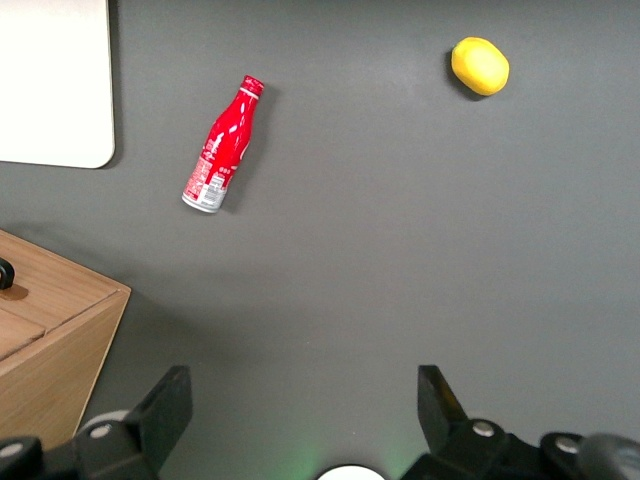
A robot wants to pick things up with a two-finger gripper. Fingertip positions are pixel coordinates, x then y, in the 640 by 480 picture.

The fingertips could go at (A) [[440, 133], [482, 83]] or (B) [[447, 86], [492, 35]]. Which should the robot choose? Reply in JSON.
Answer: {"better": "B", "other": "finger_hits_object"}

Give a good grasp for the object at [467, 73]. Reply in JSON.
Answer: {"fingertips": [[464, 96], [491, 40]]}

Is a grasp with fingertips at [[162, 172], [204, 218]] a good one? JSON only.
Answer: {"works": false, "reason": "slips"}

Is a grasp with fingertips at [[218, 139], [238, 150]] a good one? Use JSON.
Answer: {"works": false, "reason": "too_narrow"}

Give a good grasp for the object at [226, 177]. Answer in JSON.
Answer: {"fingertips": [[205, 133], [251, 157]]}

